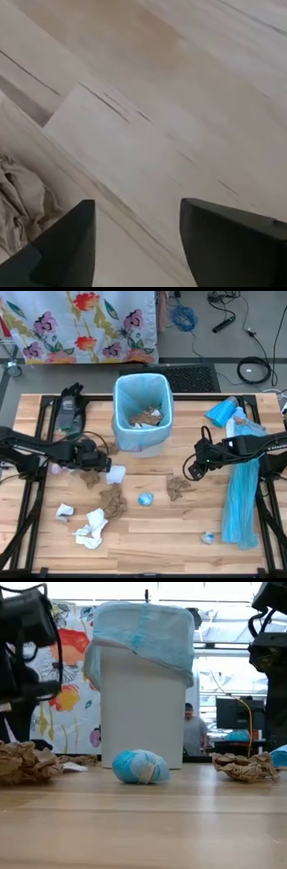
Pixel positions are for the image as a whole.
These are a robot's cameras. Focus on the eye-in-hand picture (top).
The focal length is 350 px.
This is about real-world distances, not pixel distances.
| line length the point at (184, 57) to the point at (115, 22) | 44 millimeters |
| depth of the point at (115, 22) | 195 millimeters |
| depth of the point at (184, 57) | 188 millimeters |
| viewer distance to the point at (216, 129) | 183 millimeters |
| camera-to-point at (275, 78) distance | 180 millimeters |
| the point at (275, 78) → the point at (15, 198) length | 146 millimeters |
